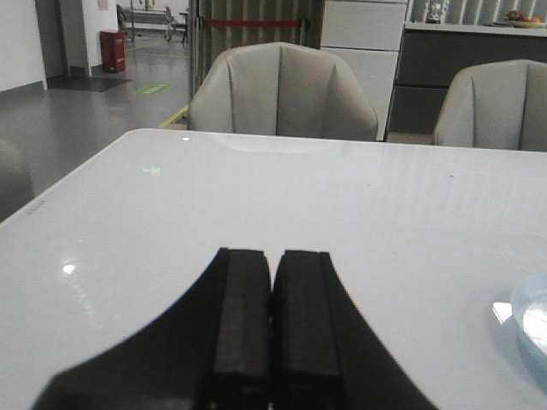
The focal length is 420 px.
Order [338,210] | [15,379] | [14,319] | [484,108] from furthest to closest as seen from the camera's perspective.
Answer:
[484,108]
[338,210]
[14,319]
[15,379]

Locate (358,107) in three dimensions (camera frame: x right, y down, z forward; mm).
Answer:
(215, -247, 1056)

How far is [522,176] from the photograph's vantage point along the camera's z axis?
740mm

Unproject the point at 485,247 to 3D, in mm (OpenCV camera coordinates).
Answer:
(253, 51, 510)

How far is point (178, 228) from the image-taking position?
0.522 m

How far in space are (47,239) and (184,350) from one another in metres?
0.480

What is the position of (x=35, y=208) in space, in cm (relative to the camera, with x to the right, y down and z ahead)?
(-30.8, 0.5, 55.4)

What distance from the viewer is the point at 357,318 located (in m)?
0.089

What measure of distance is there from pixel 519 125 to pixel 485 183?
1.465ft

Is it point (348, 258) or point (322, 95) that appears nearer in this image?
point (348, 258)

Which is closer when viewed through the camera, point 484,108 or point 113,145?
point 113,145

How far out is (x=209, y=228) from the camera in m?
0.525

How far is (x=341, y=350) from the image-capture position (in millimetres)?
79

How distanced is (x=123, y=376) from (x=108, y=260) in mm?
417

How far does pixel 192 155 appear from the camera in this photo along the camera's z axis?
76.5cm

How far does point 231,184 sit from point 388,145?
1.259ft

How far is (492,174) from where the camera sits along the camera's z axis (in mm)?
738

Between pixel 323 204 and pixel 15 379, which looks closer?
pixel 15 379

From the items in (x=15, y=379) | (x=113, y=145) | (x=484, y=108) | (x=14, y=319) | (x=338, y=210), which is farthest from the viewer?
(x=484, y=108)

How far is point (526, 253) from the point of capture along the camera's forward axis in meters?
0.501

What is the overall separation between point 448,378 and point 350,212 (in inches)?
11.07

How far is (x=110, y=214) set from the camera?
1.795 feet

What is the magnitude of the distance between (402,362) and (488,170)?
0.532 m
